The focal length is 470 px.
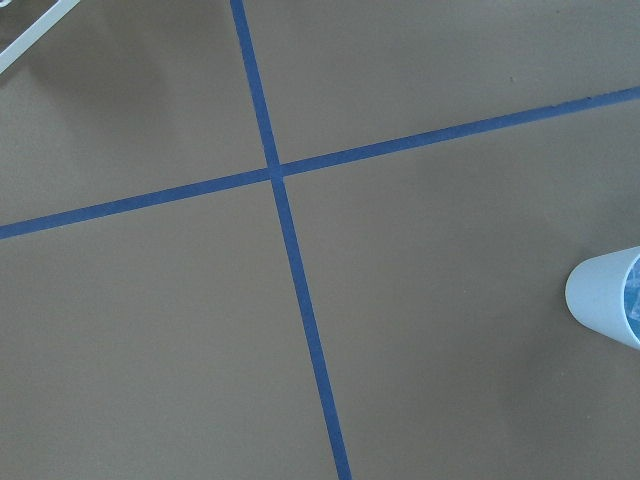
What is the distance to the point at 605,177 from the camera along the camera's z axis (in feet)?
1.245

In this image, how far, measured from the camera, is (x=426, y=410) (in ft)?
1.204

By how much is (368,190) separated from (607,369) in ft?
0.789

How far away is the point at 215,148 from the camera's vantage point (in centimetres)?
36.9

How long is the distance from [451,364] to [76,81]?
1.221 feet

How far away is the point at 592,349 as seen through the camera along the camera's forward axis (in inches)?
14.69

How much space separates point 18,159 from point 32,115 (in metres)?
0.036

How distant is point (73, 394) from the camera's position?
0.357 m

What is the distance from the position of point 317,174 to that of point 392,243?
81mm

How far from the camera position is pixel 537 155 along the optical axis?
0.378 m

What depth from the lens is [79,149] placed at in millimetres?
365

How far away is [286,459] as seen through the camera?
36.1cm

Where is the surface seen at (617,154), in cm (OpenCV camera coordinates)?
(24.4, -7.3, 38.1)

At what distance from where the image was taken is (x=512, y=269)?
37.4 centimetres

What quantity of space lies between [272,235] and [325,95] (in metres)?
0.120

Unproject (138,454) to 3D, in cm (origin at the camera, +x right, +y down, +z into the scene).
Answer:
(-14.0, 16.3, 35.7)

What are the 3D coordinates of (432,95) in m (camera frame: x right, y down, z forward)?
(0.091, -0.120, 0.377)

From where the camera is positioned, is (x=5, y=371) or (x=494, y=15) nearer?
(x=5, y=371)

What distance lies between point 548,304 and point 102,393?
1.174ft
